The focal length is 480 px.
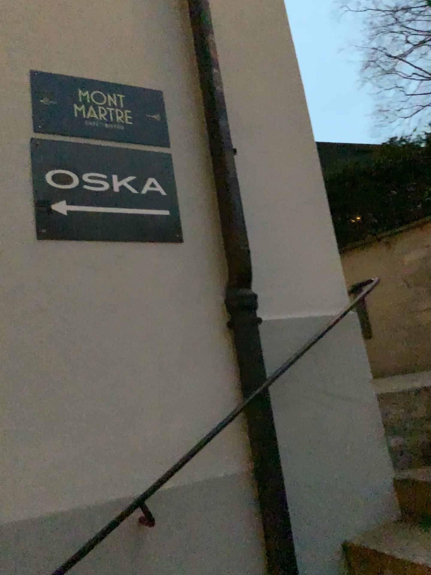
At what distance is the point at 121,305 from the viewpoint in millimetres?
1765

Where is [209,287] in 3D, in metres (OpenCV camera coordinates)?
(-0.02, 0.02, 1.95)

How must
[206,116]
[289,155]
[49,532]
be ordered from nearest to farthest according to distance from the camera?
[49,532] < [206,116] < [289,155]

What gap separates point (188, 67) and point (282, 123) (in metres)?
0.53

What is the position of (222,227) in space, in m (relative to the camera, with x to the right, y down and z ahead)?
(0.03, -0.23, 2.02)

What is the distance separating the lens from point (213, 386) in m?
1.85

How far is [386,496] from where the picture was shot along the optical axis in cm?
197

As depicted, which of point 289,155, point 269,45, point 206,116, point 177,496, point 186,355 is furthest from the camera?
point 269,45

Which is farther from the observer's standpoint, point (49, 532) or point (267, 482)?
point (267, 482)

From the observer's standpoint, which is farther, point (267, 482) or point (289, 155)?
point (289, 155)

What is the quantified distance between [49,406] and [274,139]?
1571 millimetres

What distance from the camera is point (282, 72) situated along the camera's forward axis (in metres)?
2.49

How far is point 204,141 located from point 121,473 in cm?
139

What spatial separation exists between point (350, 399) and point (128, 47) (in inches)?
71.4

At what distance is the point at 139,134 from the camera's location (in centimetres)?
199

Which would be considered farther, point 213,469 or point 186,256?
point 186,256

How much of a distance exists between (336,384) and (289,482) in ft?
1.52

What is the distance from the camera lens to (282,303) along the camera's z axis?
6.84 feet

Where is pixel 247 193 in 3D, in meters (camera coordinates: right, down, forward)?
(0.15, -0.40, 2.17)

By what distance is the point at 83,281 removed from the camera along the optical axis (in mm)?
1728

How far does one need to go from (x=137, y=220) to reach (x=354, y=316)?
1.07 meters

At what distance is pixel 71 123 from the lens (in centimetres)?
188

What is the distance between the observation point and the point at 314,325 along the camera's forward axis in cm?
209
